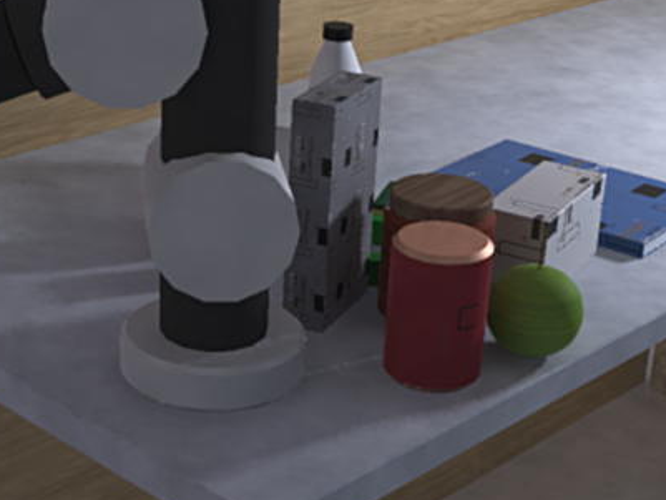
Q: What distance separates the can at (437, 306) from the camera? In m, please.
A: about 1.095 m
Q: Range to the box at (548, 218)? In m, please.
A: about 1.253 m
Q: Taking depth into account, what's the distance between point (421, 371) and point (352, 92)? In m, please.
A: about 0.222 m
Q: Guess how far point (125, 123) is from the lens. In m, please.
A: about 1.694 m
